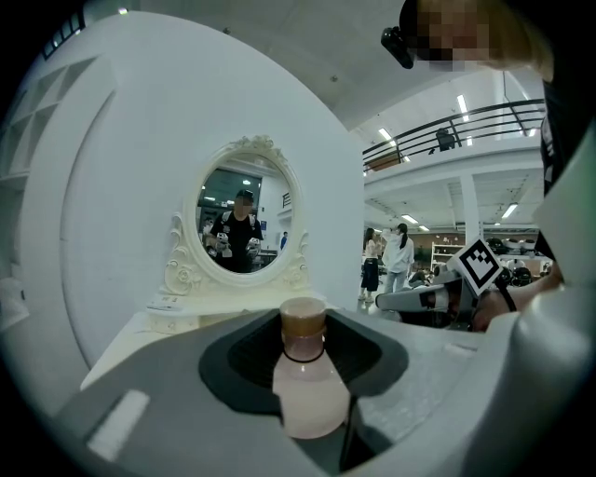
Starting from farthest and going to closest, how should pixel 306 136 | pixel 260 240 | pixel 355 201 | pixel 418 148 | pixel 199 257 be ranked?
pixel 418 148
pixel 355 201
pixel 306 136
pixel 260 240
pixel 199 257

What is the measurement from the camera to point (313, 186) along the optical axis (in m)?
0.784

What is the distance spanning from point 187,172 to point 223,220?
9.99 inches

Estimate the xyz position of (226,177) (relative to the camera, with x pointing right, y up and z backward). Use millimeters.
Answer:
(-320, 277, -555)

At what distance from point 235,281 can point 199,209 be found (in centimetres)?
33.5

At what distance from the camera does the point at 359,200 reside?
107.9 cm

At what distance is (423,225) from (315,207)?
20.095ft

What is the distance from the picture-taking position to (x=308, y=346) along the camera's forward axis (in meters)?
0.084

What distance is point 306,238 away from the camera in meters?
0.728

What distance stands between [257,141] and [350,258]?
0.934 metres

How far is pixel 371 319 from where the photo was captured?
7.5 cm

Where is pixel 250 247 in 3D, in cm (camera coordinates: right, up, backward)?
(-22.5, -3.4, -62.6)

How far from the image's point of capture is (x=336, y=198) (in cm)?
90.5

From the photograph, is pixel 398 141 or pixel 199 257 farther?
pixel 398 141

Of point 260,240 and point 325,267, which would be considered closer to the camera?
point 260,240

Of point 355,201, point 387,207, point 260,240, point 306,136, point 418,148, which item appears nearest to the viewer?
point 260,240

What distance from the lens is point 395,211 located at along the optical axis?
12.921 feet

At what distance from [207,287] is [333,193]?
2.868ft

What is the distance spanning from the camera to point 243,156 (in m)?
0.576

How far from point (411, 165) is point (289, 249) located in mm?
2901

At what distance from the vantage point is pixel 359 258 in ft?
3.532

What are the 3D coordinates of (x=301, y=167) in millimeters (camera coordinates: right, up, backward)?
(12, 408, -737)

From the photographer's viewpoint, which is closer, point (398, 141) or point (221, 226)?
point (221, 226)
